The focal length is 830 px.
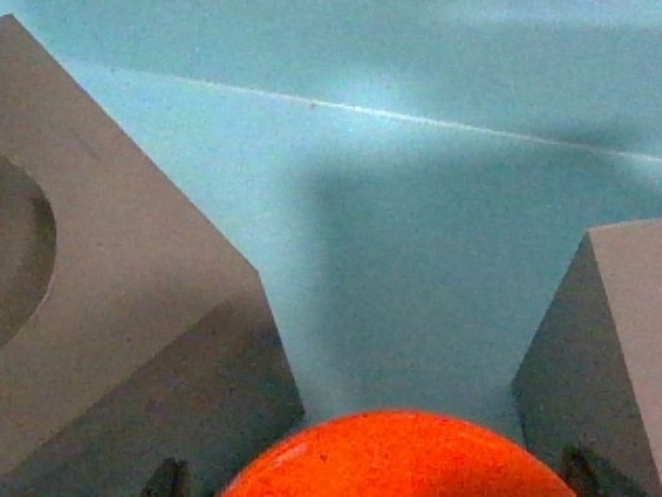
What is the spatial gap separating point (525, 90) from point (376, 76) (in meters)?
0.042

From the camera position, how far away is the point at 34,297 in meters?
0.144

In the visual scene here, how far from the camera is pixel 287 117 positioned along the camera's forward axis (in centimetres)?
26.0

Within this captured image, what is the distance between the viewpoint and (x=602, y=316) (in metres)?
0.141

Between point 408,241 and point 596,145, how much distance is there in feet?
0.203

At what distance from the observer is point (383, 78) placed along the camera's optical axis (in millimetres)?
247

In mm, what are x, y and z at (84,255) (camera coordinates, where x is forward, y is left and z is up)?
(143, 43, -1)

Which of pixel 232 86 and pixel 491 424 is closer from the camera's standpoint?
pixel 491 424

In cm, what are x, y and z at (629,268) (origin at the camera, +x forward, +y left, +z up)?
(14.0, -4.9, -0.3)

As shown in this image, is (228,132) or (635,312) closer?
(635,312)

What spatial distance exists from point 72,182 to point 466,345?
0.117m

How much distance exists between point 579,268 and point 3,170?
0.108 metres

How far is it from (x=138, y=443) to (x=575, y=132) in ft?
0.523

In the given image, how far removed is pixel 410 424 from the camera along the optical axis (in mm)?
84

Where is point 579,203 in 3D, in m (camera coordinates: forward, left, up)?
(0.240, -0.070, 0.012)

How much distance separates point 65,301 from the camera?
0.139 m

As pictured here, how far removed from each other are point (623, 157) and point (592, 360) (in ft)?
0.374

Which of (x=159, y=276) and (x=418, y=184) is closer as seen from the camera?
(x=159, y=276)

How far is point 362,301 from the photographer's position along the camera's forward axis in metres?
0.231

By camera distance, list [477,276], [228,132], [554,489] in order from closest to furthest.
[554,489]
[477,276]
[228,132]

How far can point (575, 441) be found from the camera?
162mm

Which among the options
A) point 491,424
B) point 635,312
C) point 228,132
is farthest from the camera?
point 228,132

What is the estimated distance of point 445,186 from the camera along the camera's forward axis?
24.6 cm
